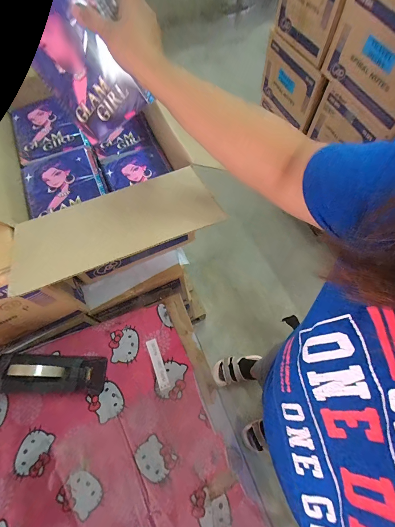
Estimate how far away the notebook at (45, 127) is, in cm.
63.1
